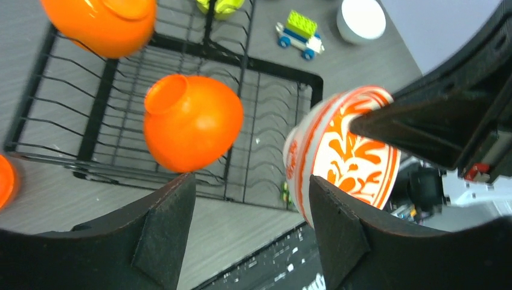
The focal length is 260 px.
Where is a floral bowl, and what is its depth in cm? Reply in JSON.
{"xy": [344, 151], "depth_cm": 23.0}
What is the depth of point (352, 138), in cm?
22.9
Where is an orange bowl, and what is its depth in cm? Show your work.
Pixel: (192, 121)
Endpoints: (143, 122), (241, 125)
Size in the image = √((241 − 143)² + (125 − 122)²) = 98 px
True size ≈ 9.7 cm
Distance from the camera = focal length × true size / size in the image = 260 × 9.7 / 98 = 25.7 cm
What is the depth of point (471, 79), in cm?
14.3
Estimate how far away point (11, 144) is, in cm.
23.5
